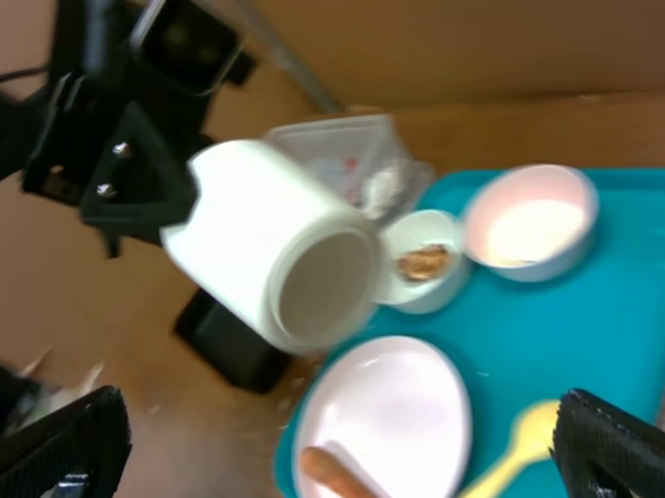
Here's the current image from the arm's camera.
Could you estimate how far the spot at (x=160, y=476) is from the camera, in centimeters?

60.3 centimeters.

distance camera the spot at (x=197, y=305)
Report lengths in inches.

29.7 inches.

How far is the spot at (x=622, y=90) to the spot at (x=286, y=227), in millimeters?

503 millimeters.

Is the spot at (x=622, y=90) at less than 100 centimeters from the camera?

Yes.

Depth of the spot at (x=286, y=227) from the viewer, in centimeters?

16.0 centimeters.

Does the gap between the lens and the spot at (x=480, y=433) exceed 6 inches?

Yes.

